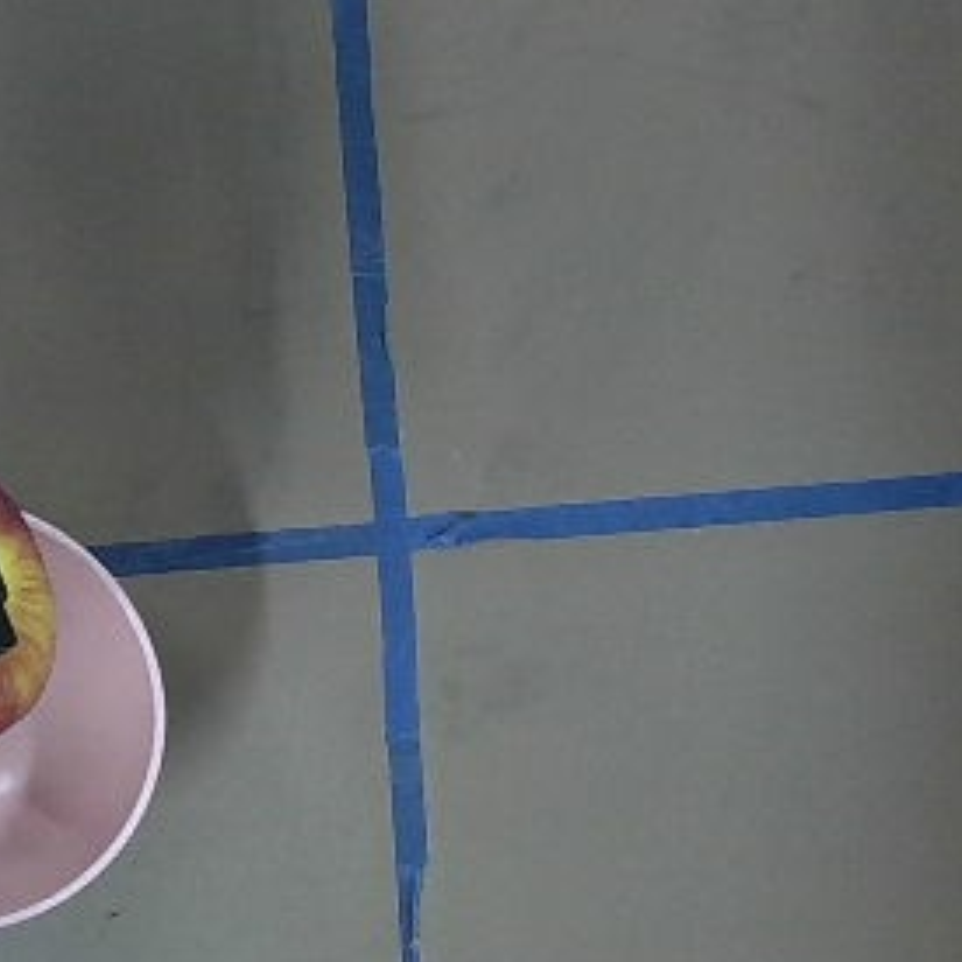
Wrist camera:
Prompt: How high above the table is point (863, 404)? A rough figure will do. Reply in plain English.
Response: Its height is 0 centimetres.

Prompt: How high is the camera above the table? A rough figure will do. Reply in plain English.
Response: The camera is at 47 centimetres.

